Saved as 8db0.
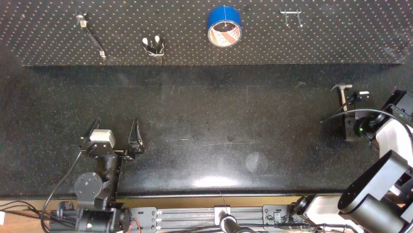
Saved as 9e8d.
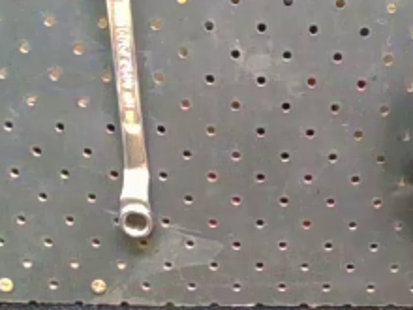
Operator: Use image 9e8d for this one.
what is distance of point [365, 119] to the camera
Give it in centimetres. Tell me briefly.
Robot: Close to 31.7cm.
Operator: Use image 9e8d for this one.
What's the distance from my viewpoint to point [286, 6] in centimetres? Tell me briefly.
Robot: Looks like 30.8cm.
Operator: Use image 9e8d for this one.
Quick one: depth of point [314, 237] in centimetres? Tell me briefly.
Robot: About 33.6cm from the camera.
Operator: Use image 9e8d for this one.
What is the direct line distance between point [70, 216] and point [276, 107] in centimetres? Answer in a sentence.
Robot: That's roughly 12.8cm.
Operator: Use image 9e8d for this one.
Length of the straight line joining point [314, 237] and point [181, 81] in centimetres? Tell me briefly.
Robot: Looks like 11.1cm.
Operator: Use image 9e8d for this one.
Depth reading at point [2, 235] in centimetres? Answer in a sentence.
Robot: It's about 35.5cm away.
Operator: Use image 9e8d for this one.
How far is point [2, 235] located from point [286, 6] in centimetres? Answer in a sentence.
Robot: They're about 19.7cm apart.
